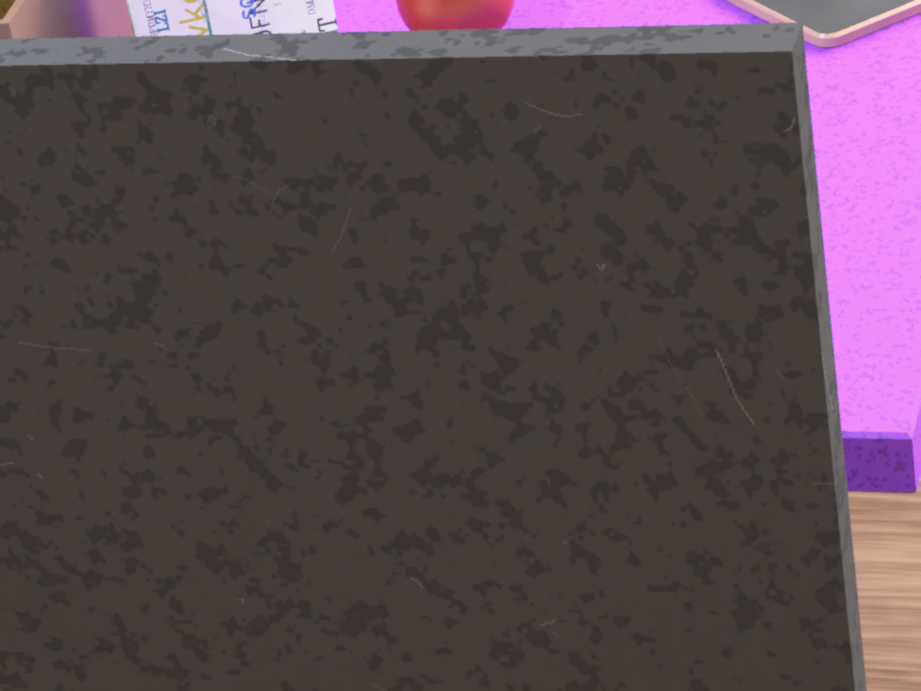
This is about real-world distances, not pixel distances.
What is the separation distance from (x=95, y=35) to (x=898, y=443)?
1.686 ft

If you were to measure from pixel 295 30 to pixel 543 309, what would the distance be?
0.545m

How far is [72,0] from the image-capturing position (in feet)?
4.955

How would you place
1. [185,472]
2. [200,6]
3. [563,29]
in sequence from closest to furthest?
1. [563,29]
2. [185,472]
3. [200,6]

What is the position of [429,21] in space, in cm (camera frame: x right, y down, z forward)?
(-1.6, -16.9, 158.2)

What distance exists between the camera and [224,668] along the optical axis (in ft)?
3.652

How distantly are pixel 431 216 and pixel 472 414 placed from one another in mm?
76

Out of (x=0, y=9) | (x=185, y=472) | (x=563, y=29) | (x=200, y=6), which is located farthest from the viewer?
(x=0, y=9)

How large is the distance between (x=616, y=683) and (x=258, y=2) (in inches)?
21.16

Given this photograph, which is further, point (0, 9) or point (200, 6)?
point (0, 9)

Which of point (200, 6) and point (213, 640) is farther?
point (200, 6)

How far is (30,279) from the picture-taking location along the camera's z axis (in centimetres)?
104.1

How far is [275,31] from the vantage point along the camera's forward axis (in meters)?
1.506

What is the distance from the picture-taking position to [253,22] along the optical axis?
4.925 feet

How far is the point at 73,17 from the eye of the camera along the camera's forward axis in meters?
1.511

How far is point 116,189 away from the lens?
101.2cm

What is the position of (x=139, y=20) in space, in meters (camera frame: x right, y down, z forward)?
(-0.157, -0.159, 1.487)

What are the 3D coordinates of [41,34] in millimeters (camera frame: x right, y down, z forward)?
(-202, -150, 1466)

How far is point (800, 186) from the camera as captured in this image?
94.5 cm

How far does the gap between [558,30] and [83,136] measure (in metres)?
0.165

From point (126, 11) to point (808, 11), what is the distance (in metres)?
0.355

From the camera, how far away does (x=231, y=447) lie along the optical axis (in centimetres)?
105.8
